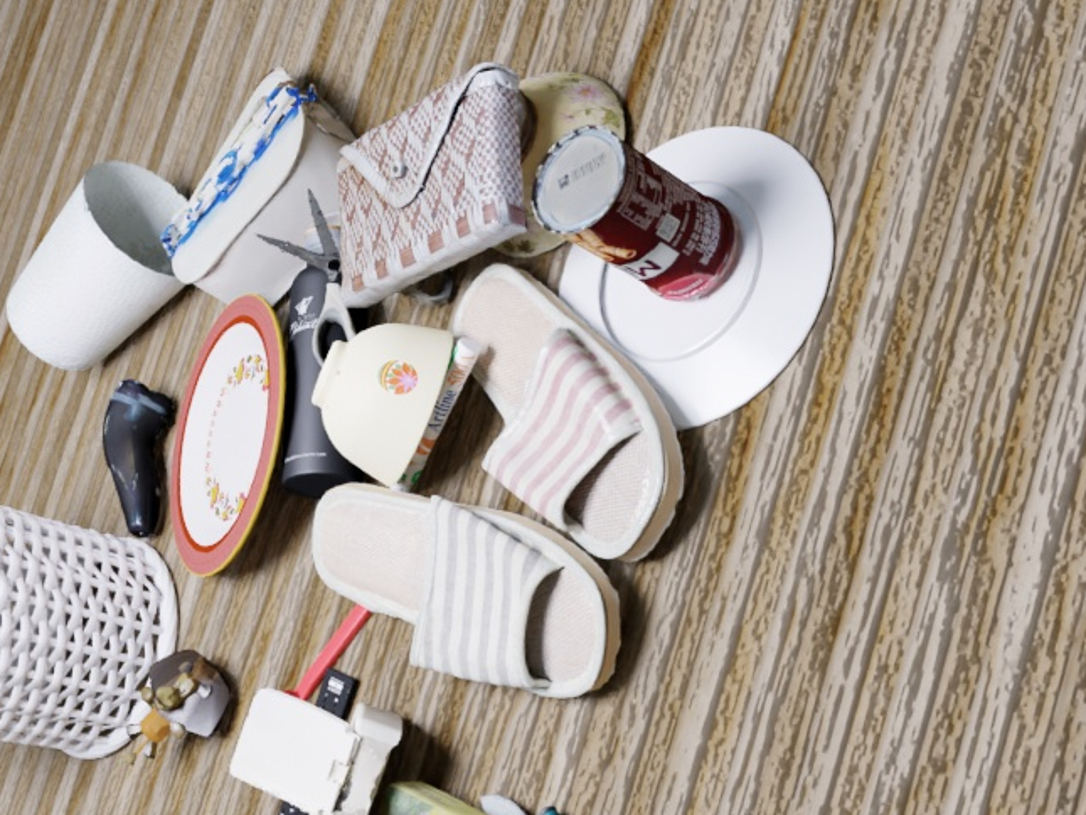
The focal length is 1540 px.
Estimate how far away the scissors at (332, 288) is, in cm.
116.9
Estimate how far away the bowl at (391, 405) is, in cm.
109.1
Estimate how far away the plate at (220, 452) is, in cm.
124.2
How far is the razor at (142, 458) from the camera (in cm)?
134.1
